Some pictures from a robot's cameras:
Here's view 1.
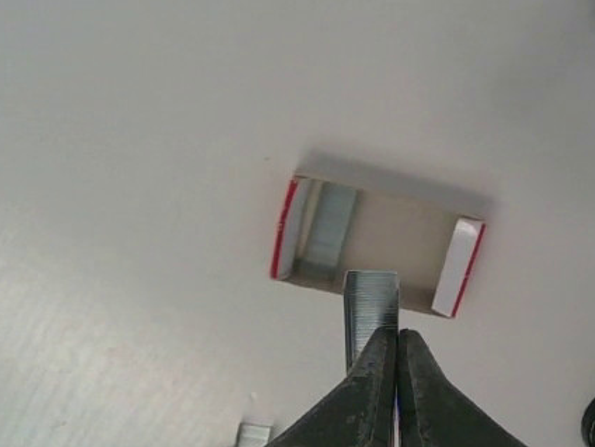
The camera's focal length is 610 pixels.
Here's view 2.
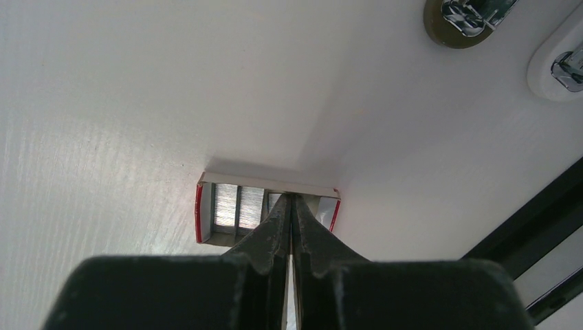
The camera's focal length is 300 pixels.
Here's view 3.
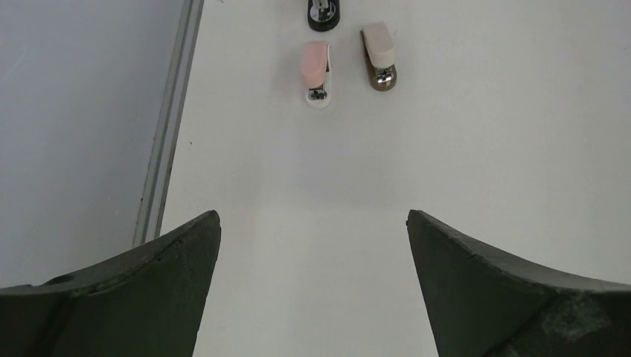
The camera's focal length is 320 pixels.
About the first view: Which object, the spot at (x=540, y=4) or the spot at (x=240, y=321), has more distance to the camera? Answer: The spot at (x=240, y=321).
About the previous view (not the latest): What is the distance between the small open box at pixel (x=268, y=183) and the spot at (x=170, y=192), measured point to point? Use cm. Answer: 5.1 cm.
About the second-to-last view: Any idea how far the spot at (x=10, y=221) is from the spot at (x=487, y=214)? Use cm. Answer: 25.6 cm.
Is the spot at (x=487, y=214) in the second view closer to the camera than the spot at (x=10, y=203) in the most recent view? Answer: Yep.
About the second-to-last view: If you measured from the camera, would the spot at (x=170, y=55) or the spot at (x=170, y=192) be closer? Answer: The spot at (x=170, y=55).
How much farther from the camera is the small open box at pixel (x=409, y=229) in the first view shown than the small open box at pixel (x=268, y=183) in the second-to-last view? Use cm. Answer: 6.8 cm.
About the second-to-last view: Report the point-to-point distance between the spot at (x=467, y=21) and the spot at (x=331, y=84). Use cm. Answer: 5.4 cm.
